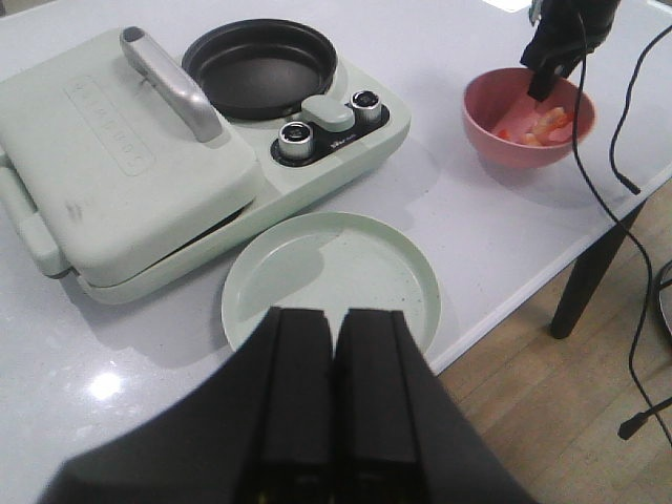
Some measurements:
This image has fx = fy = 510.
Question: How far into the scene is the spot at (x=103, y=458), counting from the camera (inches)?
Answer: 2.5

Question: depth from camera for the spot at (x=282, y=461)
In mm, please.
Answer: 71

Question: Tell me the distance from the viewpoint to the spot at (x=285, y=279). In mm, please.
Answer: 467

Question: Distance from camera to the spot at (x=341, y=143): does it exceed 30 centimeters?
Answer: yes

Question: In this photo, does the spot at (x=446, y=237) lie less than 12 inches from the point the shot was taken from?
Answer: no

